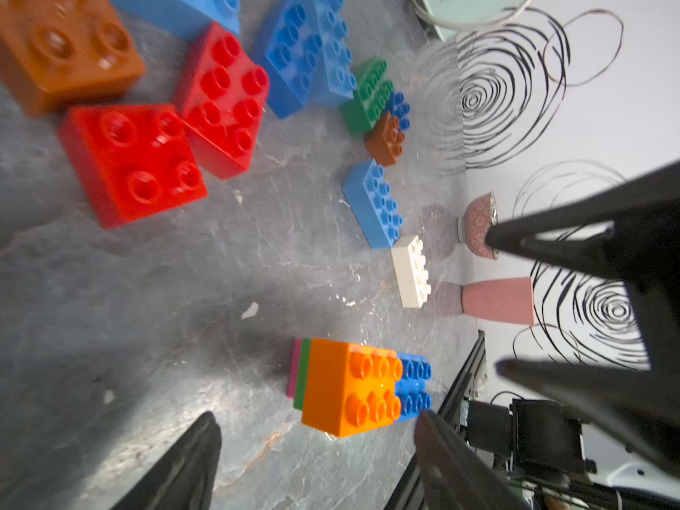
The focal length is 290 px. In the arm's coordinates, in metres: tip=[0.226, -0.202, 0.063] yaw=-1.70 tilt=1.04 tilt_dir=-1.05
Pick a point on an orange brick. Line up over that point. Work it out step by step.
Orange brick: pixel (348, 389)
Where the gripper would land: (216, 385)
Error right in the picture ≈ 0.018 m
Error up in the picture ≈ 0.004 m
Picture right, in the arm's axes = (cos(yaw), sin(yaw)) = (cos(-1.70), sin(-1.70)) = (-0.129, -0.992)
Picture up, in the arm's axes = (-sin(yaw), cos(yaw)) = (0.992, -0.129)
Move = error right × picture right + error up × picture up = 0.018 × (-0.129, -0.992) + 0.004 × (0.992, -0.129) = (0.002, -0.018) m
New position = tip + move = (0.226, -0.202) + (0.002, -0.018) = (0.228, -0.220) m
Distance to move = √(0.002² + (-0.018)²) = 0.018 m
Lined up already (within 0.02 m)? 0.018 < 0.02, so yes
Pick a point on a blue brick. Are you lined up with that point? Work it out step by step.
Blue brick: pixel (415, 389)
Where the gripper would land: (216, 385)
Error right in the picture ≈ 0.092 m
Error up in the picture ≈ -0.015 m
Picture right, in the arm's axes = (cos(yaw), sin(yaw)) = (cos(-1.70), sin(-1.70)) = (-0.129, -0.992)
Picture up, in the arm's axes = (-sin(yaw), cos(yaw)) = (0.992, -0.129)
Move = error right × picture right + error up × picture up = 0.092 × (-0.129, -0.992) + (-0.015) × (0.992, -0.129) = (-0.027, -0.089) m
New position = tip + move = (0.226, -0.202) + (-0.027, -0.089) = (0.199, -0.291) m
Distance to move = √((-0.027)² + (-0.089)²) = 0.093 m
Lined up (within 0.02 m)? 0.093 ≥ 0.02, so no
